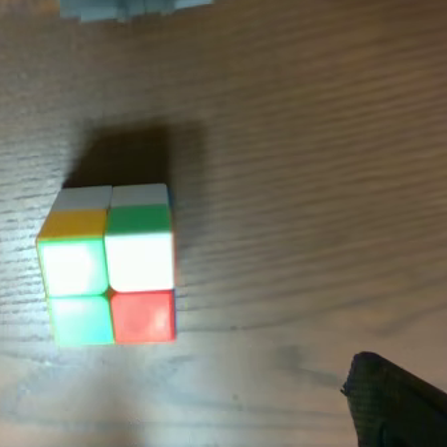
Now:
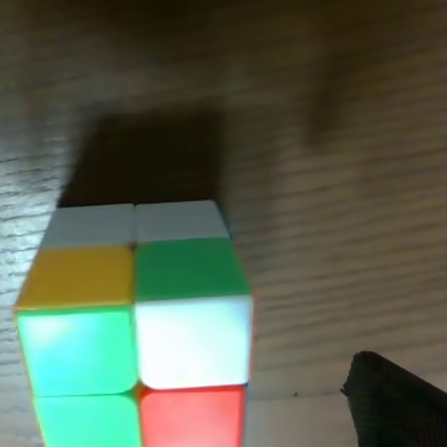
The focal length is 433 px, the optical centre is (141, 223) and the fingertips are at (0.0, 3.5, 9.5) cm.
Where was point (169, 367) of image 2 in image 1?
[126, 276]
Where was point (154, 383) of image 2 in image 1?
[118, 288]
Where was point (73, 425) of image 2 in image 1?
[71, 317]
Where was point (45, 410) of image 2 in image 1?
[56, 306]
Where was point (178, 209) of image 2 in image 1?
[140, 189]
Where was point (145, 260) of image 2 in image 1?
[114, 215]
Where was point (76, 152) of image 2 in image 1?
[74, 152]
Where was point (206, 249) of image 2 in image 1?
[152, 209]
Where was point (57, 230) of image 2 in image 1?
[61, 201]
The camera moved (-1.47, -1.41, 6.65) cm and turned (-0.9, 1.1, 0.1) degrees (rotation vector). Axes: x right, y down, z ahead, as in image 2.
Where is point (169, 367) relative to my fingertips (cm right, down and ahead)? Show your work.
Same point in image 1: (126, 276)
Lens distortion: small
Without the rotation = (126, 276) rotated by (0.9, -1.1, -0.1) degrees = (118, 269)
Parallax in y = 269 - 367 = -98 px
Pixels from centre = 269 - 223 = 46 px
Depth = (focal length * move down - pixels from centre * move ahead) / parallax = (433 * (-1.41) - 46 * 6.65) / (-98) = (-610.53 - 305.9) / (-98) = -916.43 / (-98) = 9.4 cm
Right of the camera = (x - centre x) * depth / focal length = (169 - 141) * 9.4 / 433 = 0.6 cm
Down from the camera = (y - centre y) * depth / focal length = (367 - 223) * 9.4 / 433 = 3.1 cm
From the fingertips = (right, down, depth) - fingertips = (0.6, 3.1, 9.4) - (0.0, 3.5, 9.5) = (0.6, -0.4, -0.1) cm
Between the fingers? yes
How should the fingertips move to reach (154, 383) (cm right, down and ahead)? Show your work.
Same point in image 1: (118, 288)
Lens distortion: small
Without the rotation = (118, 288) rotated by (0.9, -1.1, -0.1) degrees = (110, 281)
Parallax in y = 281 - 383 = -102 px
Pixels from centre = 281 - 223 = 58 px
Depth = (focal length * move down - pixels from centre * move ahead) / parallax = (433 * (-1.41) - 58 * 6.65) / (-102) = (-610.53 - 385.7) / (-102) = -996.23 / (-102) = 9.8 cm
Right of the camera = (x - centre x) * depth / focal length = (154 - 141) * 9.8 / 433 = 0.3 cm
Down from the camera = (y - centre y) * depth / focal length = (383 - 223) * 9.8 / 433 = 3.6 cm
From the fingertips = (right, down, depth) - fingertips = (0.3, 3.6, 9.8) - (0.0, 3.5, 9.5) = (0.3, 0.1, 0.3) cm
Between the fingers? yes
